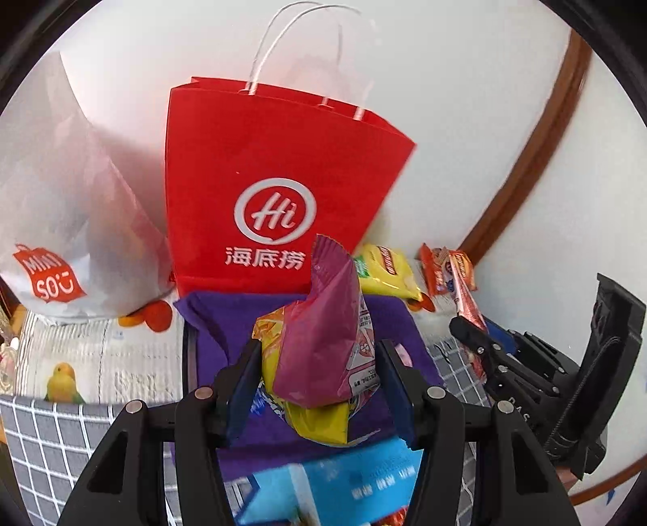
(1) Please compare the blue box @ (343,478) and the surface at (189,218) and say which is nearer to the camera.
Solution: The blue box @ (343,478)
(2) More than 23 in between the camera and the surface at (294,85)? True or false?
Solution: False
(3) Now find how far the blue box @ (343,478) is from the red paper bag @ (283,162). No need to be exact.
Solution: 12 in
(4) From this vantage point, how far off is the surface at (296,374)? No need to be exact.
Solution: 3 in
